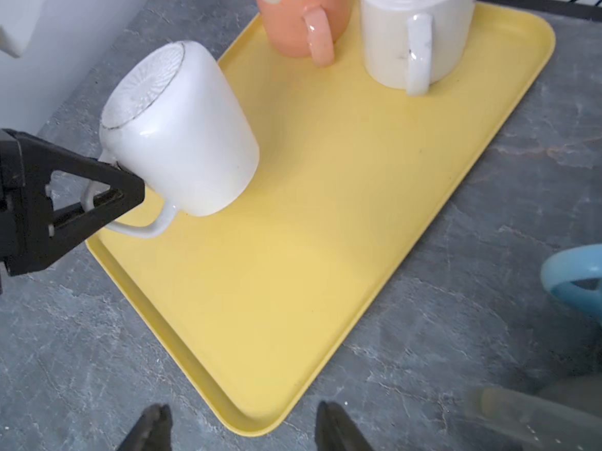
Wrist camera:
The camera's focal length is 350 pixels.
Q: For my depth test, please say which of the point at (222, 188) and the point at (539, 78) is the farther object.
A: the point at (539, 78)
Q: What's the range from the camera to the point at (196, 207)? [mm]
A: about 236 millimetres
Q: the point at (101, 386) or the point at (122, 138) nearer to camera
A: the point at (122, 138)
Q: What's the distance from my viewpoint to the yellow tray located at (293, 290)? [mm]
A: about 275 millimetres
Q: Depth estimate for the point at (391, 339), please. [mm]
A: about 254 millimetres
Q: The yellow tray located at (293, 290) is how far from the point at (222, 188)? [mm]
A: about 96 millimetres
